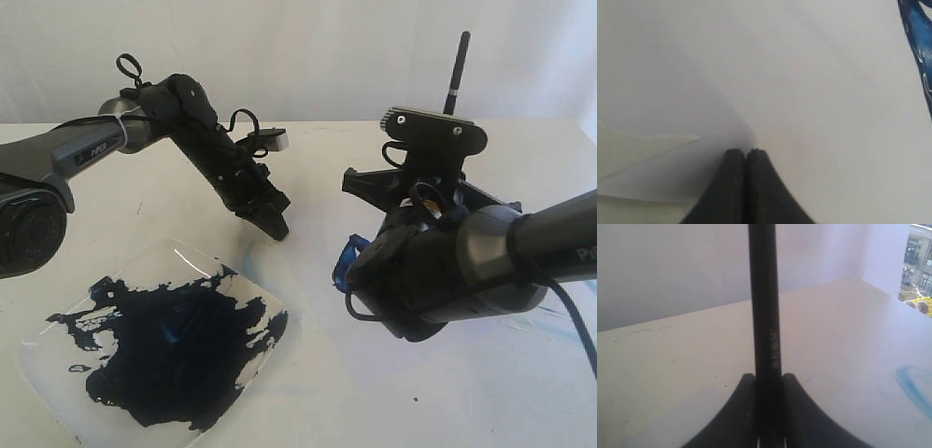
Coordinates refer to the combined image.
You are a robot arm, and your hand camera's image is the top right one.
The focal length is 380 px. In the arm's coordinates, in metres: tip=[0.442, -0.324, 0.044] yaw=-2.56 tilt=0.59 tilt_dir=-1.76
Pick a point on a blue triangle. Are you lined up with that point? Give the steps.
Blue triangle: at (931, 56)
Where the gripper would land: (728, 169)
Offset right in the image ≈ 0.101 m
Offset up in the image ≈ 0.045 m
Image right, in the arm's axes = (cos(yaw), sin(yaw)) = (cos(-2.56), sin(-2.56)) = (-0.836, -0.549)
Image up, in the arm's axes = (-sin(yaw), cos(yaw)) = (0.549, -0.836)
Move = offset right × image right + offset up × image up = 0.101 × (-0.836, -0.549) + 0.045 × (0.549, -0.836) = (-0.060, -0.093) m
Goal = tip + move = (0.442, -0.324) + (-0.060, -0.093) = (0.382, -0.417) m
Length of the move = √((-0.060)² + (-0.093)²) = 0.111 m
Lined up (within 0.02 m)? 0.111 ≥ 0.02, so no
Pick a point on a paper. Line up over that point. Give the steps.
Paper: at (804, 63)
Where the gripper would land: (728, 169)
Offset right in the image ≈ 0.031 m
Offset up in the image ≈ 0.038 m
Image right, in the arm's axes = (cos(yaw), sin(yaw)) = (cos(-2.56), sin(-2.56)) = (-0.836, -0.549)
Image up, in the arm's axes = (-sin(yaw), cos(yaw)) = (0.549, -0.836)
Move = offset right × image right + offset up × image up = 0.031 × (-0.836, -0.549) + 0.038 × (0.549, -0.836) = (-0.005, -0.049) m
Goal = tip + move = (0.442, -0.324) + (-0.005, -0.049) = (0.437, -0.373) m
Length of the move = √((-0.005)² + (-0.049)²) = 0.049 m
Lined up already (within 0.02 m)? 0.049 ≥ 0.02, so no
